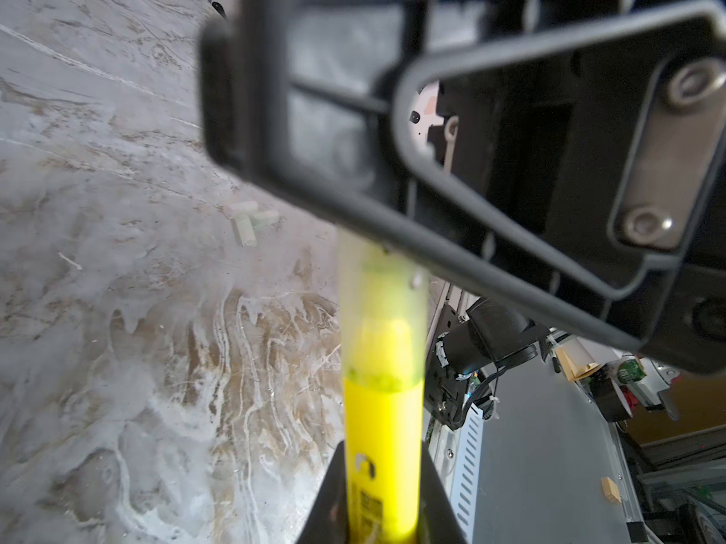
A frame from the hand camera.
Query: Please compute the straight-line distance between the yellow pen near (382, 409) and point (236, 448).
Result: 0.236 m
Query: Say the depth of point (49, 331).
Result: 0.221 m
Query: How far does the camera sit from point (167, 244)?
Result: 0.304 m
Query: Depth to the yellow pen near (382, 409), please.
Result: 0.056 m
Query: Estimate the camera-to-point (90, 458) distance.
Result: 0.197 m
